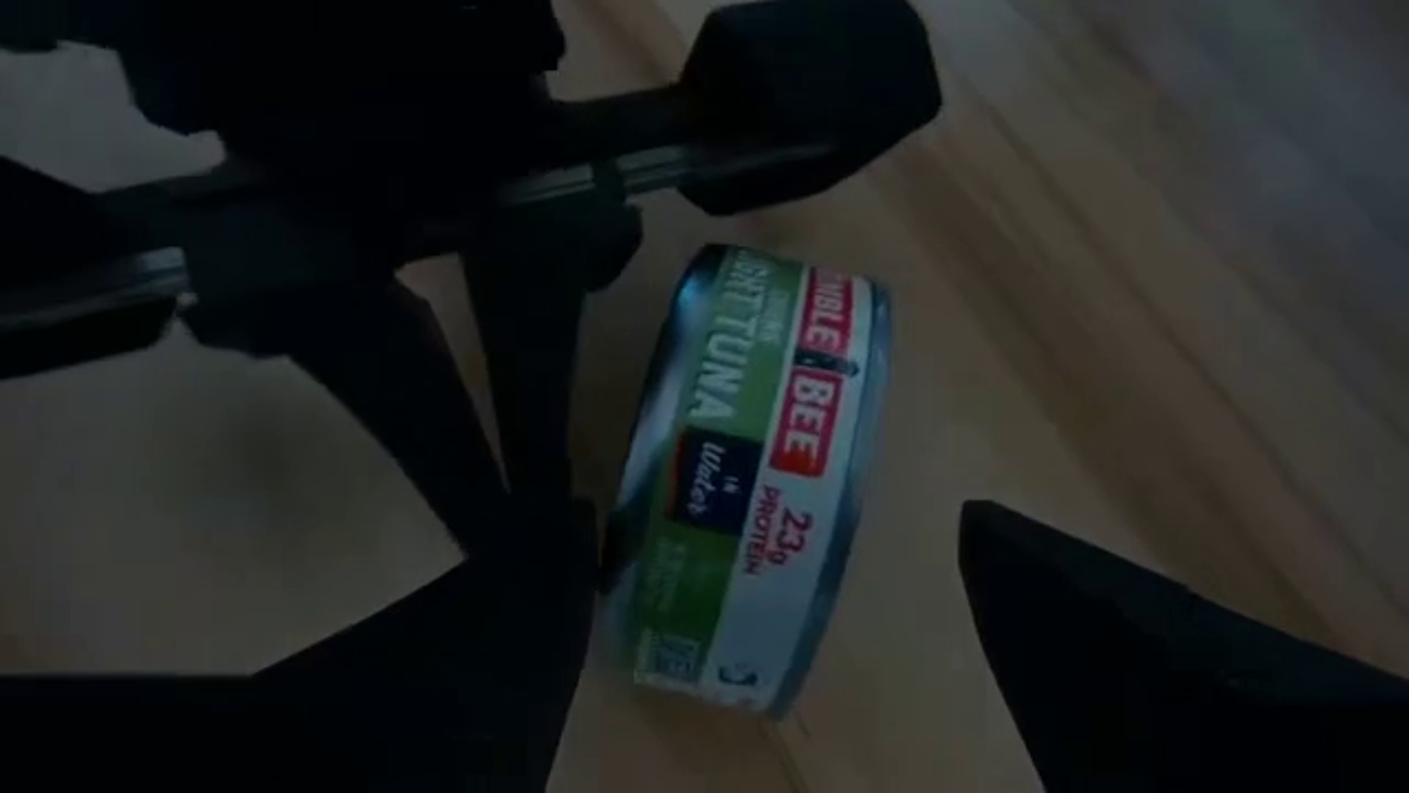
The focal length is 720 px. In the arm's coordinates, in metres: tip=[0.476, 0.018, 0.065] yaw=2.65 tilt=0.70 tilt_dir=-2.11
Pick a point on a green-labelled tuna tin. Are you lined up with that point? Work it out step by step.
Green-labelled tuna tin: at (736, 516)
Spot straight below the gripper: (779, 522)
Offset right in the picture ≈ -0.007 m
Offset up in the picture ≈ 0.001 m
Picture right, in the arm's axes = (cos(yaw), sin(yaw)) = (cos(2.65), sin(2.65)) = (-0.882, 0.472)
Picture up, in the arm's axes = (-sin(yaw), cos(yaw)) = (-0.472, -0.882)
Move = offset right * picture right + offset up * picture up = -0.007 * (-0.882, 0.472) + 0.001 * (-0.472, -0.882) = (0.006, -0.004) m
New position = tip + move = (0.476, 0.018) + (0.006, -0.004) = (0.482, 0.014) m
Length of the move = sqrt(0.006^2 + (-0.004)^2) = 0.007 m
Lined up (within 0.02 m)? 0.007 < 0.02, so yes
